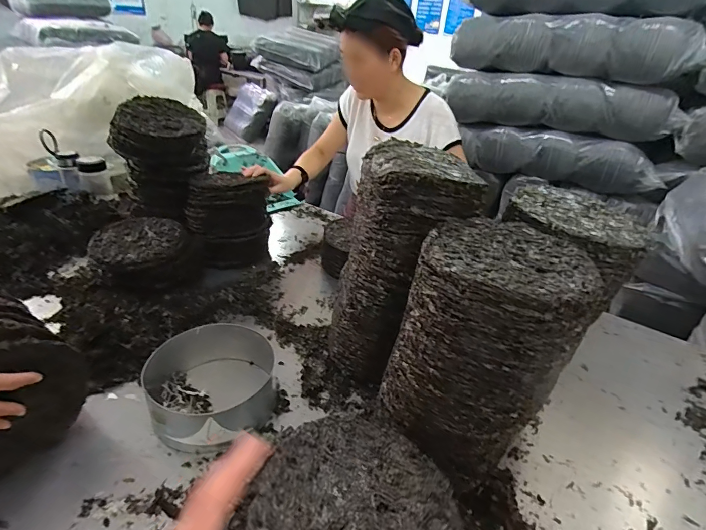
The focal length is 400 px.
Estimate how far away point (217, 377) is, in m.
0.63
